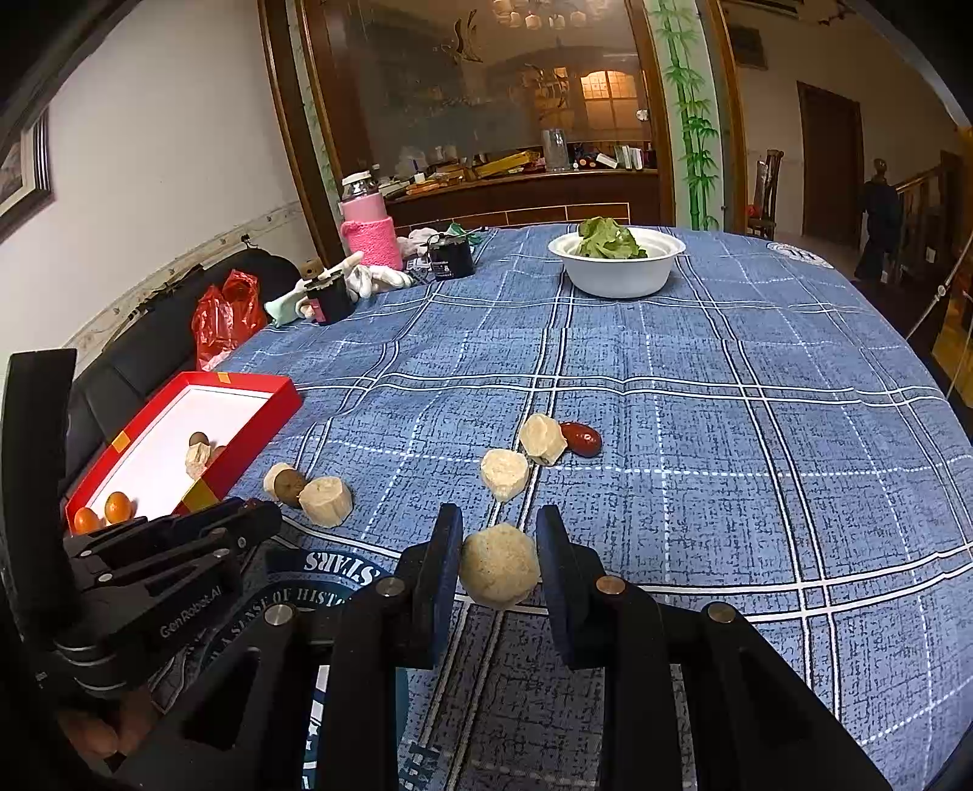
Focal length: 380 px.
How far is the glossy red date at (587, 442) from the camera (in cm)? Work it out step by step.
Physical span ≈ 2.3 cm
Endpoints: (563, 435), (602, 446)
Span in the image = √((602 − 563)² + (446 − 435)²) = 41 px
Distance = focal length × physical span / span in the image = 380 × 2.3 / 41 = 21.3 cm
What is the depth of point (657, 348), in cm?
28.2
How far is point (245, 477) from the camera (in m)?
0.248
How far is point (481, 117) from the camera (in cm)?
108.7
